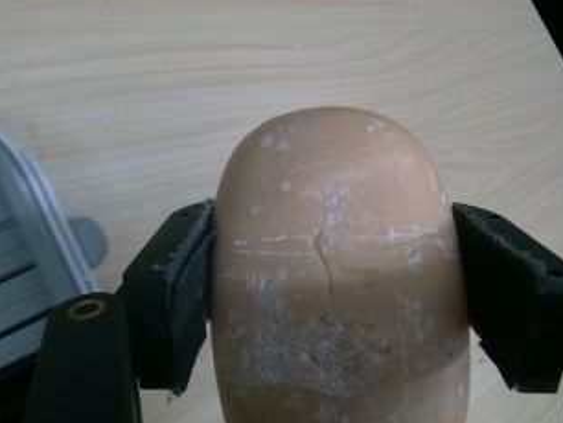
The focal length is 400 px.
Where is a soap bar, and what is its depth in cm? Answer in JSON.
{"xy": [339, 320], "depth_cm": 7.4}
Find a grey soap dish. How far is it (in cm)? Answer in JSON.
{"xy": [4, 258], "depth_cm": 16.0}
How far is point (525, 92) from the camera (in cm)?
40.4
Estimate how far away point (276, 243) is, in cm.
7.8
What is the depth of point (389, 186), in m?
0.08
